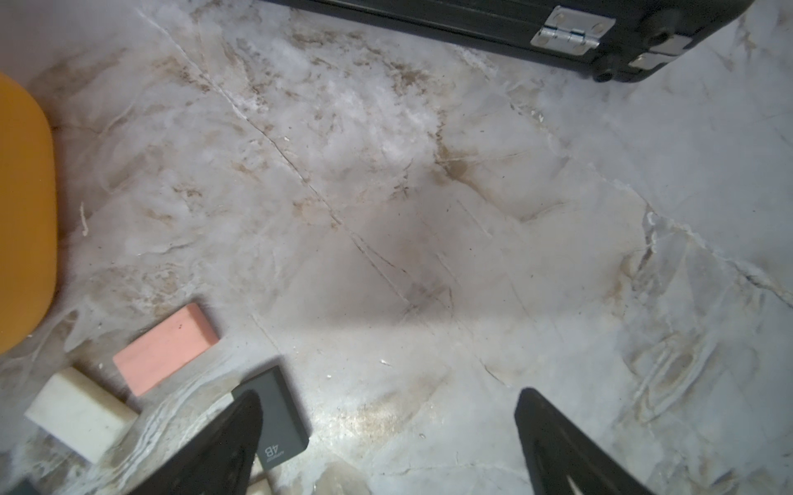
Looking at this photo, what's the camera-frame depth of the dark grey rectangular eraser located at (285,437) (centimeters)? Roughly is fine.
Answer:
15
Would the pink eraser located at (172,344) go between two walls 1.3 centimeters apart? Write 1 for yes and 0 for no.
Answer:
0
